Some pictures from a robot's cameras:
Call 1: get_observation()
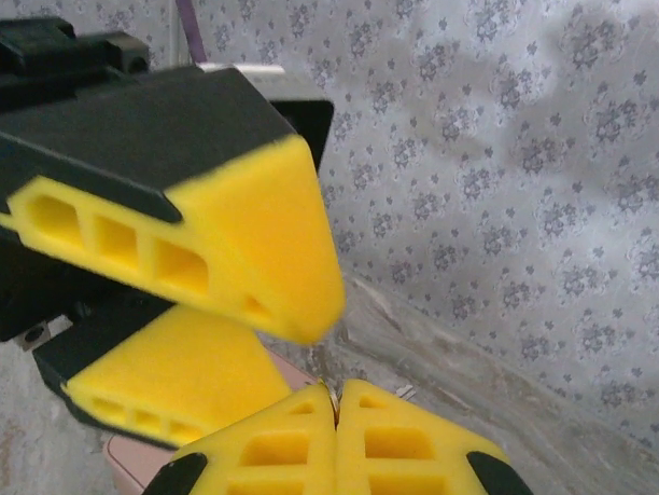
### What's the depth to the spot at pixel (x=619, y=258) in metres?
0.48 m

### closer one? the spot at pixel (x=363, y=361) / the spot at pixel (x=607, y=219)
the spot at pixel (x=607, y=219)

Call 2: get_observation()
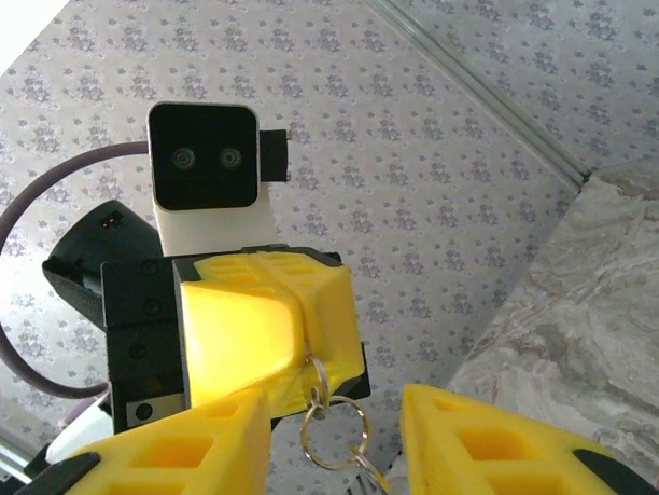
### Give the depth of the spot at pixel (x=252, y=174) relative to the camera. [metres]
0.17 m

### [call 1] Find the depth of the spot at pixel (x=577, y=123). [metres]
0.47 m

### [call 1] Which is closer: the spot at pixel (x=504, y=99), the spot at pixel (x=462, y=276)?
the spot at pixel (x=504, y=99)

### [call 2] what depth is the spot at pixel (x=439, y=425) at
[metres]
0.07 m

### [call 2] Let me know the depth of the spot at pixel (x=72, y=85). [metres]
0.70 m

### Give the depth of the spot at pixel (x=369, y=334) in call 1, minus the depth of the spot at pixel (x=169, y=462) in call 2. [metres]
0.54 m

